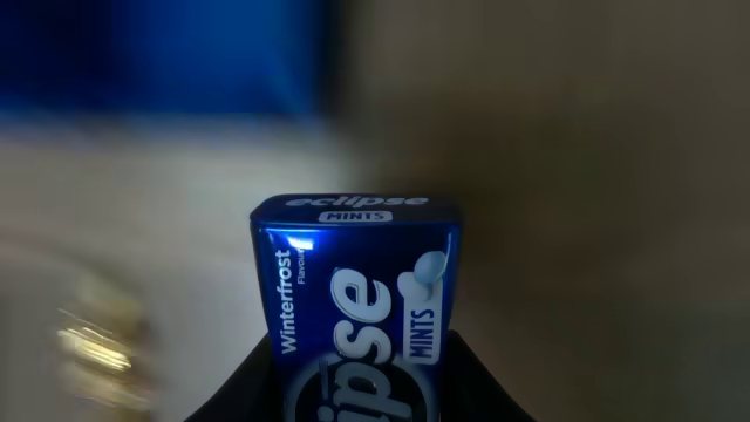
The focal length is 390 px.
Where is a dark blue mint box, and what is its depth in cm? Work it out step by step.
Position in the image: (359, 307)
Endpoints: (264, 308), (450, 308)
Size in the image = 450 - 264 = 186 px
Physical size ≈ 3.2 cm
Depth = focal length * physical size / size in the image = 390 * 3.2 / 186 = 6.7 cm
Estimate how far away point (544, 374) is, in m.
0.173
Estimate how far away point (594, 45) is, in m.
0.156
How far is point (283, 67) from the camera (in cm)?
15.6
